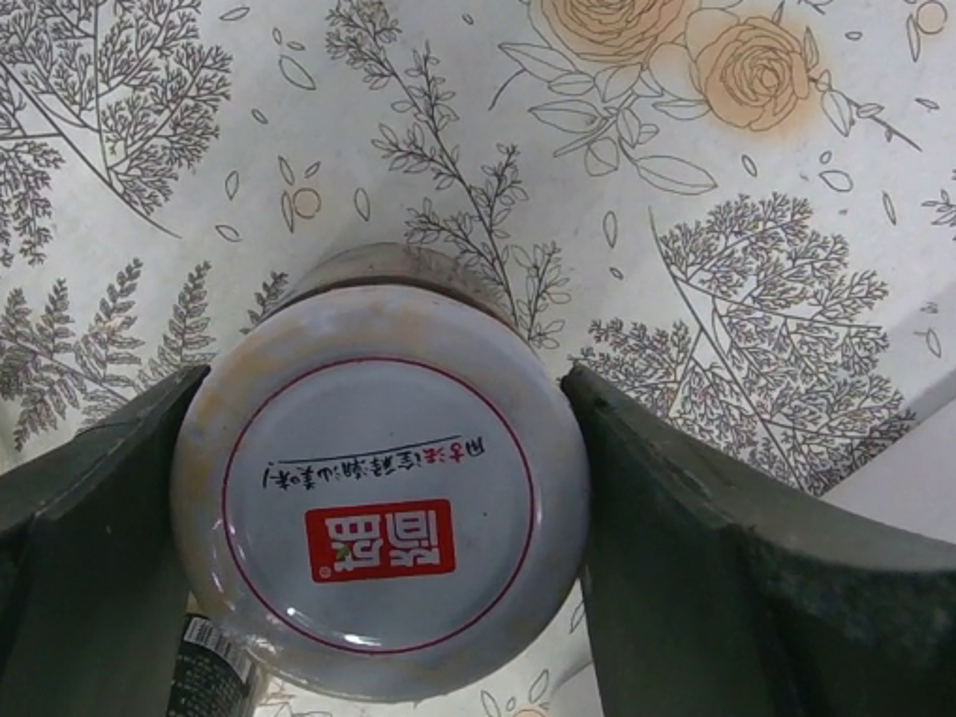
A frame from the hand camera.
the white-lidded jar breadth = 6 centimetres
